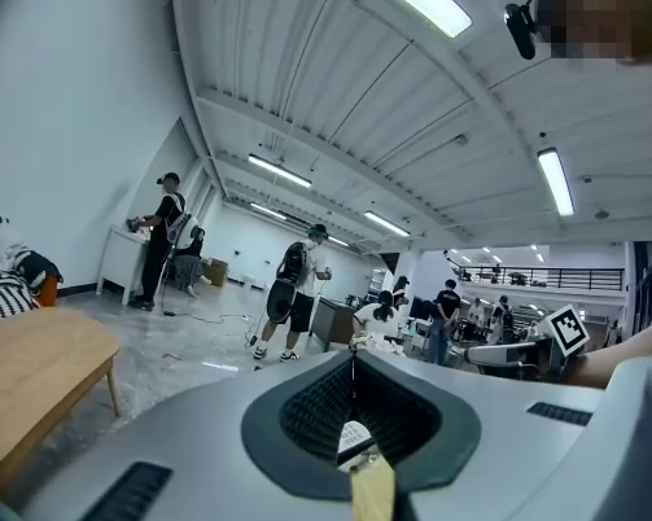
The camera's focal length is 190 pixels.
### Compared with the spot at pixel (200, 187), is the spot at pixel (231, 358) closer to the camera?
yep

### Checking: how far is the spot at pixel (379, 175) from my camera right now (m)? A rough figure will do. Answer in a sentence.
From the viewpoint of this photo, the spot at pixel (379, 175) is 2.9 m away.

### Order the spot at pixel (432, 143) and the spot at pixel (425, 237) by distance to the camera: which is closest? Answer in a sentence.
Of the spot at pixel (425, 237) and the spot at pixel (432, 143), the one nearer the lens is the spot at pixel (432, 143).

